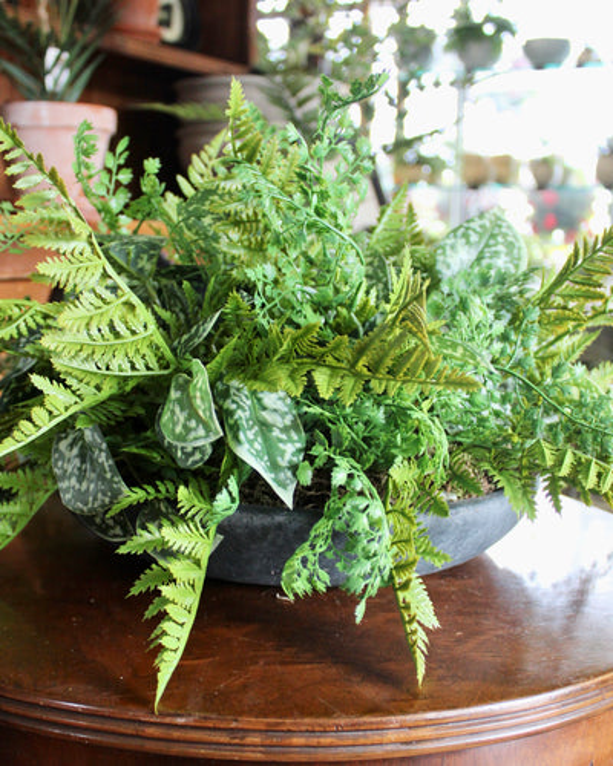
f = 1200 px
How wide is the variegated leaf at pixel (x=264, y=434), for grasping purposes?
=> The true width of the variegated leaf at pixel (x=264, y=434) is 2.2 inches.
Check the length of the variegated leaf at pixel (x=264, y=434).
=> The longest measurement of the variegated leaf at pixel (x=264, y=434) is around 4.1 inches.
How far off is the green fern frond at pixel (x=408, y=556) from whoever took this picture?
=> In camera coordinates, the green fern frond at pixel (x=408, y=556) has a depth of 35.3 inches.
